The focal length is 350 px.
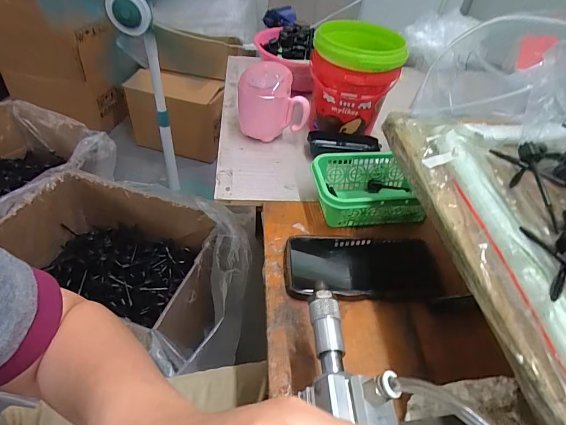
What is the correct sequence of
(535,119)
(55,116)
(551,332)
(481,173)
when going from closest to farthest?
(551,332) → (481,173) → (535,119) → (55,116)

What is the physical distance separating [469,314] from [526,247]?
0.156 m

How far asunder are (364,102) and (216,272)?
0.397 meters

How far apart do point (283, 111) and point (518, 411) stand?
431mm

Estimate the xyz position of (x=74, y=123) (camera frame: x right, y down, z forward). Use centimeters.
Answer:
(-62.7, -26.7, 105.6)

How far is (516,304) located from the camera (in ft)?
0.667

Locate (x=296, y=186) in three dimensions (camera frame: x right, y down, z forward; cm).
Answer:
(2.0, -3.8, 50.2)

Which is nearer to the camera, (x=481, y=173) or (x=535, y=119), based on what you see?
(x=481, y=173)

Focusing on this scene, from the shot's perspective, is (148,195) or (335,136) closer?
(335,136)

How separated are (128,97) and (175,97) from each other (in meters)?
0.300

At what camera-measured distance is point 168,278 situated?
0.862m

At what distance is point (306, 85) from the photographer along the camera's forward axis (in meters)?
0.643

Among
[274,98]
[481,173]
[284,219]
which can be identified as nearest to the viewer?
[481,173]

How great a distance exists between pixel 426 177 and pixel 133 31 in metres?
0.921

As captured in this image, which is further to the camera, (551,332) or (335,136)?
(335,136)

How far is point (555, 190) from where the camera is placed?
0.289m

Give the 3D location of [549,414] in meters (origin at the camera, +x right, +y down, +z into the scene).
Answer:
(0.130, 0.099, 0.171)

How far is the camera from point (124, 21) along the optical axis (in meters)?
0.928

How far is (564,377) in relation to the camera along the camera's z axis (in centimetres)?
17.4

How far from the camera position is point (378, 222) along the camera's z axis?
1.448 ft

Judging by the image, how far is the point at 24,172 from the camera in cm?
107.3

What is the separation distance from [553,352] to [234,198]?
1.188 feet

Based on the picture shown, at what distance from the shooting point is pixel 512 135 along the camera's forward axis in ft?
1.101
